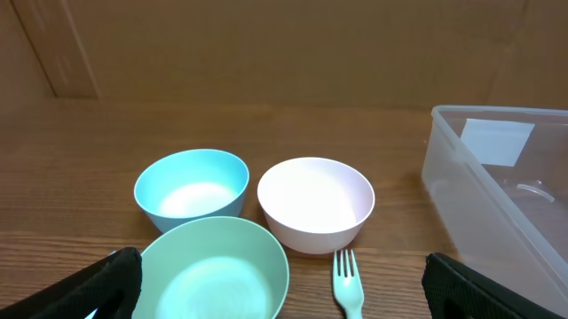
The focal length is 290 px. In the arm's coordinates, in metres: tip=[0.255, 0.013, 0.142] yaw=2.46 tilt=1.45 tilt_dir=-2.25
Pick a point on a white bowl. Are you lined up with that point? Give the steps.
White bowl: pixel (316, 195)
Where the gripper would land if lowered straight down: below the image
Gap right in the image ≈ 0.040 m
Gap up in the image ≈ 0.204 m
Image right, in the arm's axes = (cos(yaw), sin(yaw)) = (cos(2.46), sin(2.46)) = (-0.777, 0.630)
Image up, in the arm's axes = (-sin(yaw), cos(yaw)) = (-0.630, -0.777)
Move = gap right × image right + gap up × image up = 0.040 × (-0.777, 0.630) + 0.204 × (-0.630, -0.777) = (-0.160, -0.133) m
Target = tip + move = (0.255, 0.013) + (-0.160, -0.133) = (0.095, -0.120) m
Length of the move = √((-0.160)² + (-0.133)²) = 0.208 m
Lined up (within 0.02 m)? 0.208 ≥ 0.02, so no
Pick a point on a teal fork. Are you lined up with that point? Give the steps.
Teal fork: pixel (348, 287)
Where the gripper would land if lowered straight down: below the image
Gap right in the image ≈ 0.058 m
Gap up in the image ≈ 0.086 m
Image right, in the arm's axes = (cos(yaw), sin(yaw)) = (cos(2.46), sin(2.46)) = (-0.777, 0.630)
Image up, in the arm's axes = (-sin(yaw), cos(yaw)) = (-0.630, -0.777)
Move = gap right × image right + gap up × image up = 0.058 × (-0.777, 0.630) + 0.086 × (-0.630, -0.777) = (-0.099, -0.030) m
Target = tip + move = (0.255, 0.013) + (-0.099, -0.030) = (0.156, -0.017) m
Length of the move = √((-0.099)² + (-0.030)²) = 0.103 m
Lined up (within 0.02 m)? 0.103 ≥ 0.02, so no
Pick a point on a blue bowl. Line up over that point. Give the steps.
Blue bowl: pixel (190, 187)
Where the gripper would land if lowered straight down: below the image
Gap right in the image ≈ -0.115 m
Gap up in the image ≈ 0.221 m
Image right, in the arm's axes = (cos(yaw), sin(yaw)) = (cos(2.46), sin(2.46)) = (-0.777, 0.630)
Image up, in the arm's axes = (-sin(yaw), cos(yaw)) = (-0.630, -0.777)
Move = gap right × image right + gap up × image up = -0.115 × (-0.777, 0.630) + 0.221 × (-0.630, -0.777) = (-0.050, -0.244) m
Target = tip + move = (0.255, 0.013) + (-0.050, -0.244) = (0.205, -0.231) m
Length of the move = √((-0.050)² + (-0.244)²) = 0.249 m
Lined up to begin with (within 0.02 m)? 0.249 ≥ 0.02, so no
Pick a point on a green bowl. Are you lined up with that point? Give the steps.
Green bowl: pixel (216, 271)
Where the gripper would land if lowered straight down: below the image
Gap right in the image ≈ -0.059 m
Gap up in the image ≈ 0.103 m
Image right, in the arm's axes = (cos(yaw), sin(yaw)) = (cos(2.46), sin(2.46)) = (-0.777, 0.630)
Image up, in the arm's axes = (-sin(yaw), cos(yaw)) = (-0.630, -0.777)
Move = gap right × image right + gap up × image up = -0.059 × (-0.777, 0.630) + 0.103 × (-0.630, -0.777) = (-0.019, -0.117) m
Target = tip + move = (0.255, 0.013) + (-0.019, -0.117) = (0.236, -0.104) m
Length of the move = √((-0.019)² + (-0.117)²) = 0.119 m
Lined up (within 0.02 m)? 0.119 ≥ 0.02, so no
